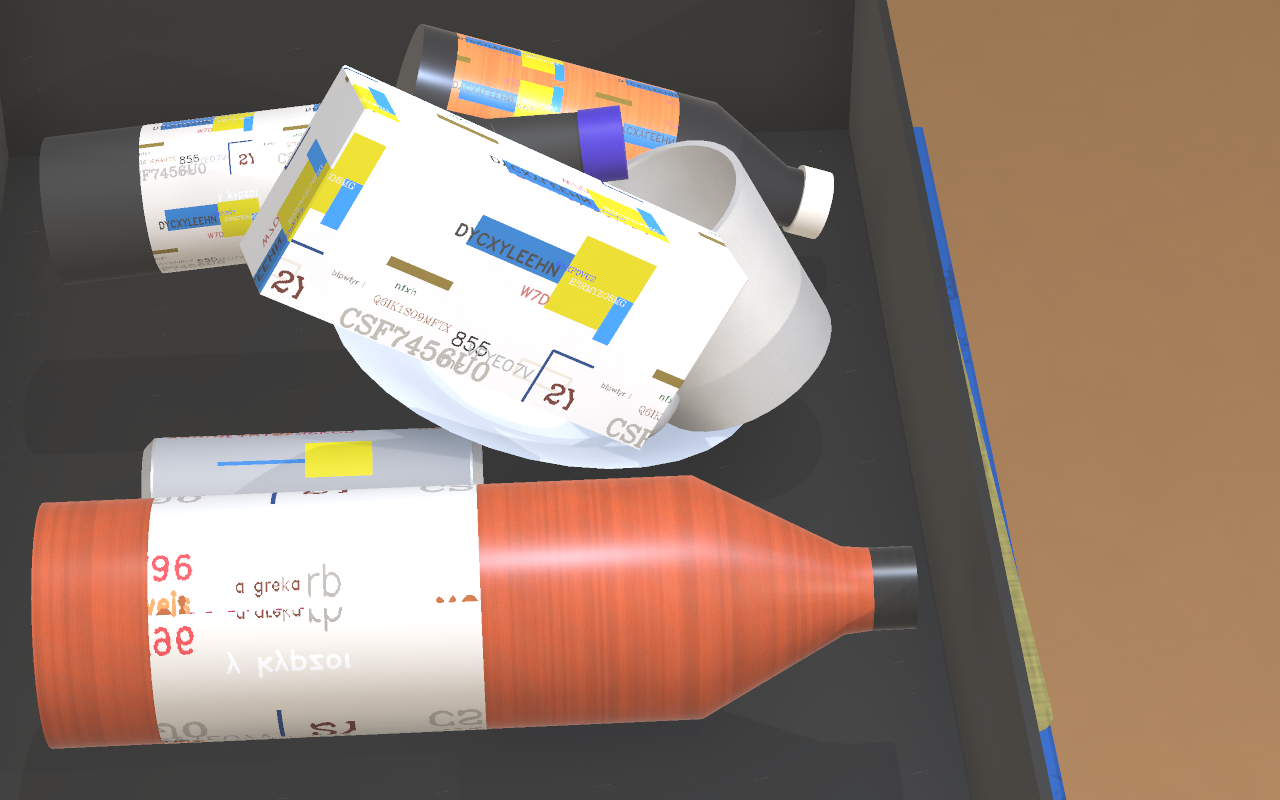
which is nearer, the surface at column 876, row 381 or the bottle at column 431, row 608 the bottle at column 431, row 608
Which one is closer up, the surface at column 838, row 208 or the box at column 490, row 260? the box at column 490, row 260
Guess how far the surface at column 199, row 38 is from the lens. 1.57 meters
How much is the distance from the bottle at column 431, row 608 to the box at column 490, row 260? 0.14 meters
